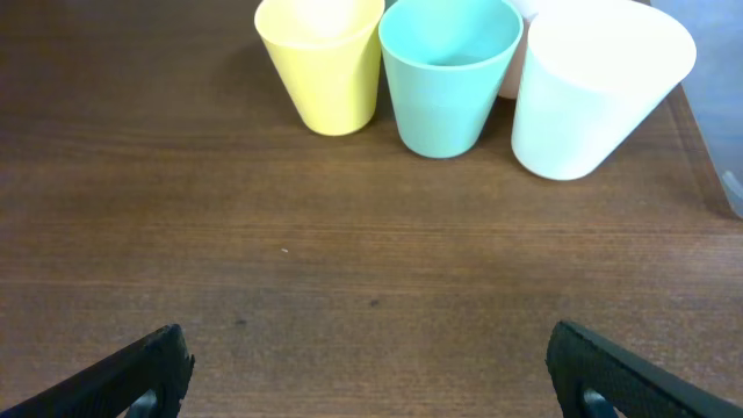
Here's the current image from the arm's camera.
- Counting sideways only, which of the white cup seen at (610, 51) or the blue cup seen at (449, 38) sits farther from the left side of the frame?
= the white cup
- Suppose the frame were flipped horizontally; would the yellow cup seen at (318, 33) then be leftward of the white cup seen at (610, 51)?
= no
- Numbering them 1 and 2 from the right in this photo, which gets number 1, the yellow cup seen at (318, 33) or the blue cup seen at (449, 38)?
= the blue cup
